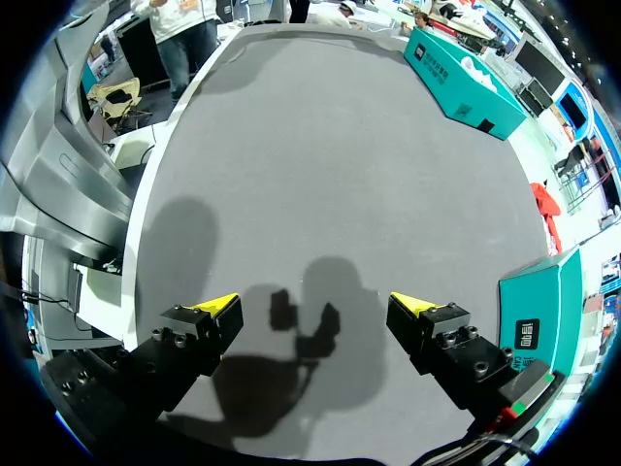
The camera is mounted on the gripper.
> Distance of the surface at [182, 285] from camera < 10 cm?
No
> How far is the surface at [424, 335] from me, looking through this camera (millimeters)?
I'd estimate 63 mm.
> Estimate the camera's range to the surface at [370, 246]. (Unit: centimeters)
It's about 26.4 cm away.
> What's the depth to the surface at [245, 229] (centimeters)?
26.0 cm from the camera.
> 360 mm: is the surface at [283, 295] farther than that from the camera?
No
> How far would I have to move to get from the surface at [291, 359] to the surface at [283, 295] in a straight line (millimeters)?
Straight line: 82 mm.
